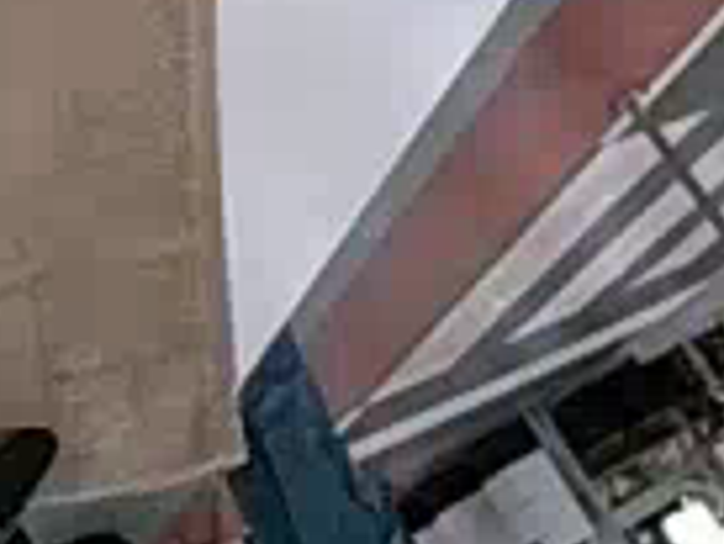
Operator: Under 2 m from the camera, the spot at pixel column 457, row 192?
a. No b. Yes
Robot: a. No
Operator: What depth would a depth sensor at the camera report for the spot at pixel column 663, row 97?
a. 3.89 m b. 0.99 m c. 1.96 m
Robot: a. 3.89 m
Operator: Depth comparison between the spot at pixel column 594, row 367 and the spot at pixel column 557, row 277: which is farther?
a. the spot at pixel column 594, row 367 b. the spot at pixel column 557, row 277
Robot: a. the spot at pixel column 594, row 367
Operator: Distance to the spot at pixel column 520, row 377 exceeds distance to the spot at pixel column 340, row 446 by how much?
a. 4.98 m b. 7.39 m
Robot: a. 4.98 m
